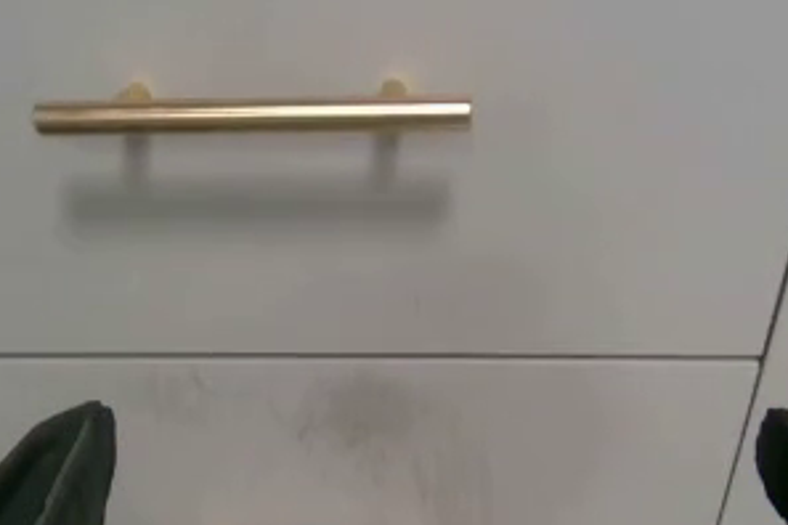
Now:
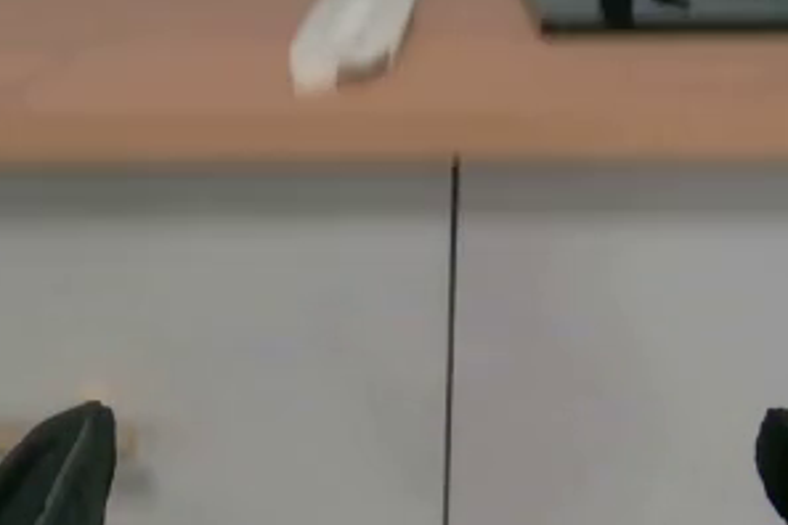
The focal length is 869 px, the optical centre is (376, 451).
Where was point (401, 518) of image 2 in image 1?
[742, 258]
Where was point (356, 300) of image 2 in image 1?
out of view
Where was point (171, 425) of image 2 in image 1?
[503, 116]
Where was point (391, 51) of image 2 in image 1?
out of view
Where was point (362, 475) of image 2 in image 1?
[714, 193]
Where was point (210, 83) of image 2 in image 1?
out of view
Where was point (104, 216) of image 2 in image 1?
out of view
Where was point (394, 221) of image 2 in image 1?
out of view
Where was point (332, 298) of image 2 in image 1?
out of view
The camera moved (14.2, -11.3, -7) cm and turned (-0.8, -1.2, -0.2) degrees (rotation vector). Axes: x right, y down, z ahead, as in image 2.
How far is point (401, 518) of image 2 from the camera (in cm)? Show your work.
In image 1: (742, 258)
Lens distortion: small
Corrected for the turn = (742, 258) rotated by (0.8, 1.2, 0.2) degrees = (766, 245)
Shift in x = 766 - 401 = 365 px
Pixels from centre = 766 - 376 = 390 px
Depth = (focal length * move right - pixels from centre * move ahead) / shift = (869 * 14.2 - 390 * (-7)) / 365 = (12339.8 - (-2730)) / 365 = 15069.8 / 365 = 41.3 cm
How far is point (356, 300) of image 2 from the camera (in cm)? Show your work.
In image 1: out of view, so can't triangulate
Estimated depth ≈ 32.6 cm
